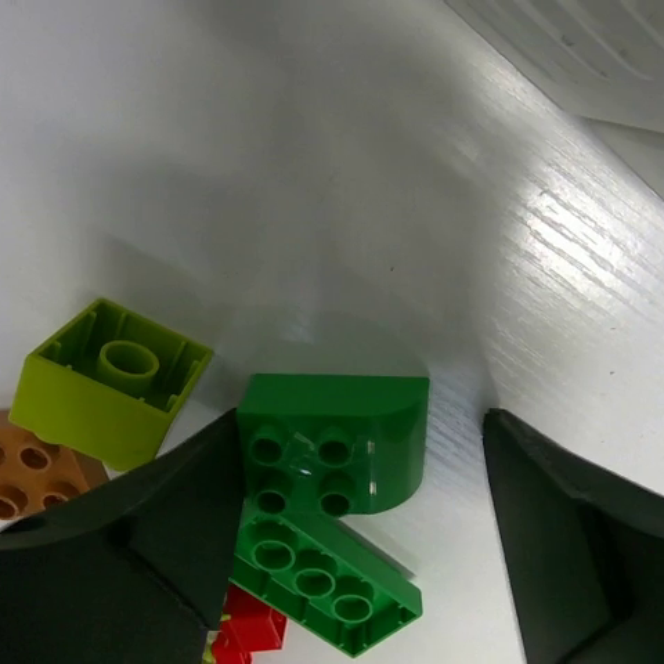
<question>Which way should the gripper move sideways to back away from the upturned yellow-green brick near (x=111, y=381), right or left, from the camera's view?</question>
<answer>right</answer>
<question>After applying np.flipud to the image, which would appear lower, the upturned yellow-green brick near (x=111, y=381) or the long green brick near (x=325, y=581)?</question>
<answer>the upturned yellow-green brick</answer>
<question>If a cloth is pulled across the picture starting from the left edge, which gets covered first: the upturned yellow-green brick near (x=111, y=381) or the long green brick near (x=325, y=581)?</question>
<answer>the upturned yellow-green brick</answer>
